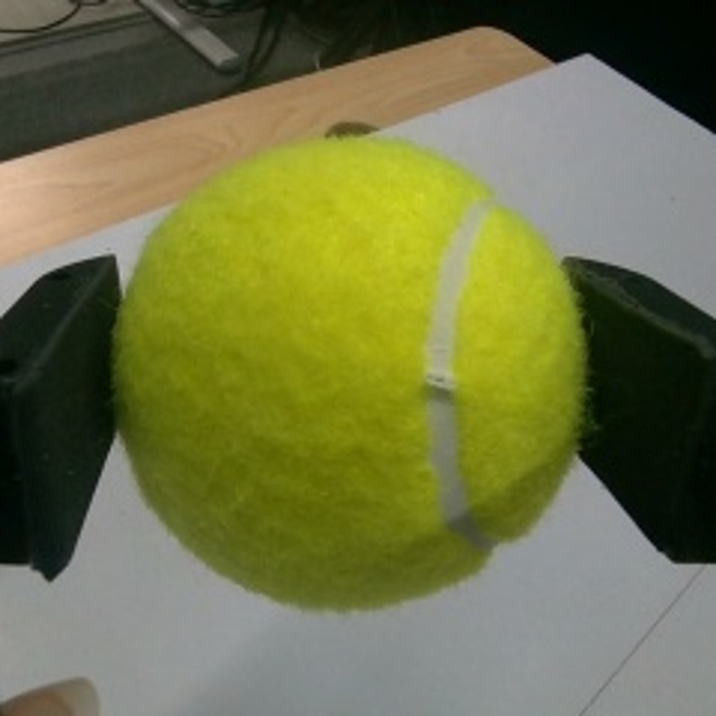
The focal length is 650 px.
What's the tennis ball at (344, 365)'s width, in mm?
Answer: Width-wise, the tennis ball at (344, 365) comes in at 68 millimetres.
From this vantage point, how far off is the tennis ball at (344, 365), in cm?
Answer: The z-distance from the camera to the tennis ball at (344, 365) is 7.7 centimetres.
